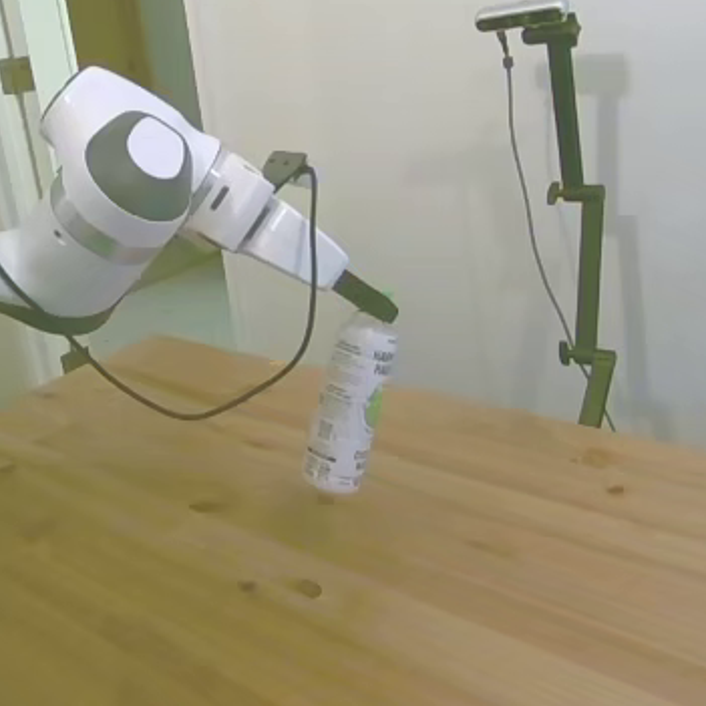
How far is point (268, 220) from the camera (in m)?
0.625
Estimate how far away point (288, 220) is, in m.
0.621
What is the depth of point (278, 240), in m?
0.620
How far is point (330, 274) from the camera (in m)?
0.629
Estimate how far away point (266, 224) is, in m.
0.624
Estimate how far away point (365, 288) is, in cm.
71.9
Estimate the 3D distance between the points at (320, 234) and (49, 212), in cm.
20.8
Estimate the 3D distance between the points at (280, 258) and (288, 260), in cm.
0.7
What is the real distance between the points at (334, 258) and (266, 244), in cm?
5.6
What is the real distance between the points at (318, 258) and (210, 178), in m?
0.114
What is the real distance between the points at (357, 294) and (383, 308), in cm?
3.3
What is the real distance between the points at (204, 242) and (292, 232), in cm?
9.1
